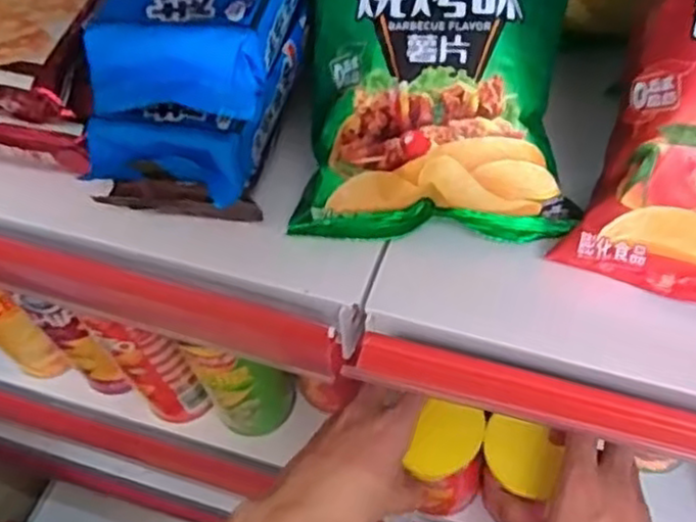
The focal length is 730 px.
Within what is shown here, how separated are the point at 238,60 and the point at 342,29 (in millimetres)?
52

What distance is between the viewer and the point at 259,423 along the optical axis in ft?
2.052

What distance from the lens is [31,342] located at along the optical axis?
0.639 meters

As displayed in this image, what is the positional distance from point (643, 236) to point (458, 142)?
0.087 meters

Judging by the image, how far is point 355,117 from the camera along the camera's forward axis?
1.072 feet

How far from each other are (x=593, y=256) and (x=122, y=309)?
0.556 m

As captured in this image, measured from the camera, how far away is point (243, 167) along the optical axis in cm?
32.8

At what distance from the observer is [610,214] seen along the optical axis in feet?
0.968

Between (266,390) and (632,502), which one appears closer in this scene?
(632,502)

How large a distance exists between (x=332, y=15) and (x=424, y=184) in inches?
3.39

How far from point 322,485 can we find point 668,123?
0.911 feet

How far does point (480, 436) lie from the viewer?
19.92 inches

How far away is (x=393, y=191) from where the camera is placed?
1.061 ft

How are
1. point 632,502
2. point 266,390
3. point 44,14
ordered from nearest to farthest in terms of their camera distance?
point 44,14
point 632,502
point 266,390

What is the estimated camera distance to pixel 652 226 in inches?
11.37

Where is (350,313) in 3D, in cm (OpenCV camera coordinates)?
(0.3, 2.3, 33.4)

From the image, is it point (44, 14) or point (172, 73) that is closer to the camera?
point (172, 73)

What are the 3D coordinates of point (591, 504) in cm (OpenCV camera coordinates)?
(14.4, 14.1, 42.6)

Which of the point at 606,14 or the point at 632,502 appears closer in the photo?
the point at 606,14

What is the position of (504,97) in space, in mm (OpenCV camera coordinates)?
(66, -69, 295)

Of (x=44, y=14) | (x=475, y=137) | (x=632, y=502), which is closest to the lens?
(x=475, y=137)

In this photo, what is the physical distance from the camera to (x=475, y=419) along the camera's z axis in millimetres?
508

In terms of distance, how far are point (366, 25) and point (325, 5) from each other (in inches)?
1.03
